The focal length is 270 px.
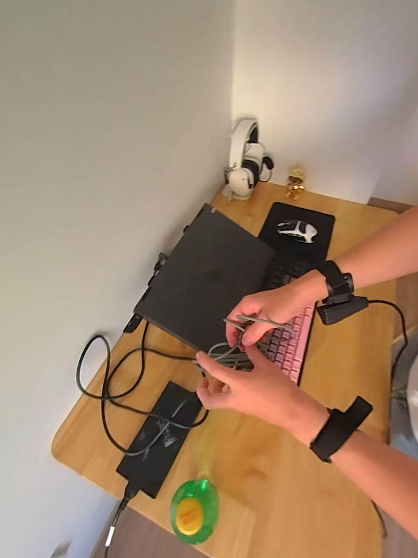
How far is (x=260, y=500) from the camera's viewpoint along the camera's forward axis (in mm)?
479

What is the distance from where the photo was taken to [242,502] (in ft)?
1.566

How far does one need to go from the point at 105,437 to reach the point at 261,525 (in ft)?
1.048

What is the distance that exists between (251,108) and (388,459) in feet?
2.958

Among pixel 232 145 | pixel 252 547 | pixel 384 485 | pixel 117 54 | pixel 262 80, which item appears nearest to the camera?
pixel 384 485

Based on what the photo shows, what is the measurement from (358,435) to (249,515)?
0.283 metres

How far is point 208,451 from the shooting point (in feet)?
1.745

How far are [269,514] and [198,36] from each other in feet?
2.818

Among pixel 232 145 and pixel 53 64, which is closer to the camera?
pixel 53 64

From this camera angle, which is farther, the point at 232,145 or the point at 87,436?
the point at 232,145

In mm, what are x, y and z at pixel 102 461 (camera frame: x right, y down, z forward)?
(-201, 342, 510)

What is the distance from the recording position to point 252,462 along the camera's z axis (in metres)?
0.516

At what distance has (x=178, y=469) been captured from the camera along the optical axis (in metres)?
0.510

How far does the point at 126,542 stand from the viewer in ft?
3.861

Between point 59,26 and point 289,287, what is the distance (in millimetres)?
561

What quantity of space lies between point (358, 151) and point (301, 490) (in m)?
0.938

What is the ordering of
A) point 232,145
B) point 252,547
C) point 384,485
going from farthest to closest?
1. point 232,145
2. point 252,547
3. point 384,485

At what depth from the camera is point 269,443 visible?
0.534m

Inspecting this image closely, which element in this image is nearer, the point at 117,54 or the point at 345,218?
the point at 117,54

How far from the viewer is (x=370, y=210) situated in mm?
921

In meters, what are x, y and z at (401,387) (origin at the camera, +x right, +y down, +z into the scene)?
(0.360, 0.203, 0.507)

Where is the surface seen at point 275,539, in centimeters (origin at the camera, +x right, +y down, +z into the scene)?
(10.9, 42.9, 44.8)

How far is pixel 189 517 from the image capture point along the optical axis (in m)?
0.285
